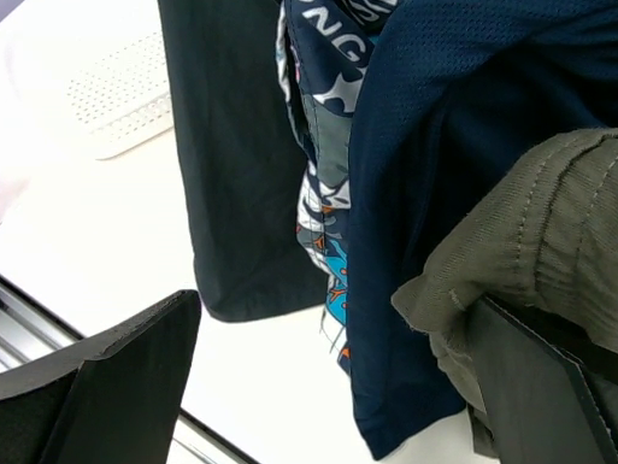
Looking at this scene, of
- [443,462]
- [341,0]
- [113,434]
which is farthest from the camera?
[443,462]

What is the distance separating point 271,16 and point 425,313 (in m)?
0.196

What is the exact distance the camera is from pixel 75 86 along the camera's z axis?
27.14 inches

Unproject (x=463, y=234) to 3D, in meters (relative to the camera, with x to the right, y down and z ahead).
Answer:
(0.040, 0.001, 0.119)

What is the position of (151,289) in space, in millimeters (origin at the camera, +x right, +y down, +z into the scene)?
(-179, 66, 547)

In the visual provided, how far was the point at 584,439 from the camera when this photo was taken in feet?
0.248

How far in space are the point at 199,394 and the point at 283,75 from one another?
1.228ft

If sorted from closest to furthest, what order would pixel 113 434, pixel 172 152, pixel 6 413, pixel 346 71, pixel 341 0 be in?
pixel 6 413 → pixel 113 434 → pixel 341 0 → pixel 346 71 → pixel 172 152

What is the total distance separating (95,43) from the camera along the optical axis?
27.76 inches

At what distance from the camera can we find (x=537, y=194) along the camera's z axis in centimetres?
10.3

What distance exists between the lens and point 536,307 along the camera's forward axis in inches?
4.78

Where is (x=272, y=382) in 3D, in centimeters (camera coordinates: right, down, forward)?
(-3.7, 15.5, 48.4)

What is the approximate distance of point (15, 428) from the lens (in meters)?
0.067

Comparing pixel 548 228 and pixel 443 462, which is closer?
pixel 548 228

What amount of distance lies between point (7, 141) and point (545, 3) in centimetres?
73.2

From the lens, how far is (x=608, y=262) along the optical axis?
92 mm

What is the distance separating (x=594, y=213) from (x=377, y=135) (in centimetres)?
7.7

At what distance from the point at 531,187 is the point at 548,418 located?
49 millimetres

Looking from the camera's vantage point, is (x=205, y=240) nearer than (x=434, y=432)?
Yes

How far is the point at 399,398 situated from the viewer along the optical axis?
392 mm

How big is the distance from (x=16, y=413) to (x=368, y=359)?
28.1 cm

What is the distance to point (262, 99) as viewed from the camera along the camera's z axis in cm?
29.9
